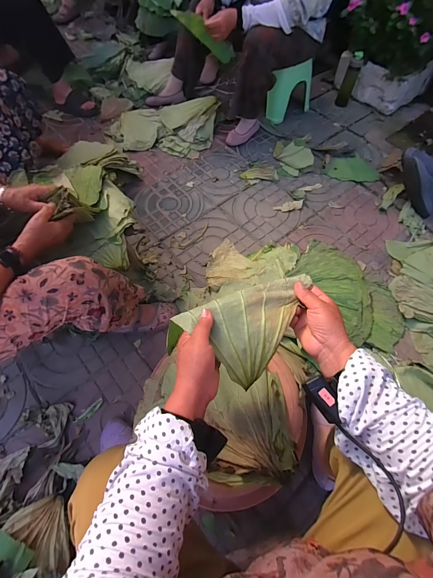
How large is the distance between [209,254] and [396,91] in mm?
1456

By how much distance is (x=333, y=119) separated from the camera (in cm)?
164.9

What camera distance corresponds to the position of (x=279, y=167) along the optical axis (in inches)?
56.11

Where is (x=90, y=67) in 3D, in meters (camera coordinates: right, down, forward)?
(-0.787, -1.379, 1.768)

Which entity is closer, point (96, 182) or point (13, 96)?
point (96, 182)

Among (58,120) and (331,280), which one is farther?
(58,120)

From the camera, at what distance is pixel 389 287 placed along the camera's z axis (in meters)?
1.109

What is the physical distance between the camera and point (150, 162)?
1.431 m

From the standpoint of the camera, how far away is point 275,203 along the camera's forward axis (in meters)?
1.294

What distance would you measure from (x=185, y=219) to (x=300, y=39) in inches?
38.68

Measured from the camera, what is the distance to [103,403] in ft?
2.831

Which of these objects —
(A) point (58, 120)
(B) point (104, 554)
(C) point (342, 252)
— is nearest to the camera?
(B) point (104, 554)

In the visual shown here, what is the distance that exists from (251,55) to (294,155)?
0.460 meters

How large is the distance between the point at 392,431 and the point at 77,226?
82.2 cm

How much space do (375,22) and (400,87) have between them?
344mm

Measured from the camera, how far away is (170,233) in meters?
1.202

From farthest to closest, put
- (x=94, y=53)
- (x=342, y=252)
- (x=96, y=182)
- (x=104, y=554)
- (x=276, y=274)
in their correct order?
1. (x=94, y=53)
2. (x=342, y=252)
3. (x=276, y=274)
4. (x=96, y=182)
5. (x=104, y=554)

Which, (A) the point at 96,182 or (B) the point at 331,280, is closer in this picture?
(A) the point at 96,182

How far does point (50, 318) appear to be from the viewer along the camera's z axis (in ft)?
1.849

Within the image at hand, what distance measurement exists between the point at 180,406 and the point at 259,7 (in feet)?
4.798

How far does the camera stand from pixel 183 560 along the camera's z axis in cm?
43.4

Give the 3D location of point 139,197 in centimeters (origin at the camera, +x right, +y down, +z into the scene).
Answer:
(-35.1, -41.9, 130.1)

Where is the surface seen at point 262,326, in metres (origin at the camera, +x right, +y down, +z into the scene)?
(0.074, 0.060, 0.455)
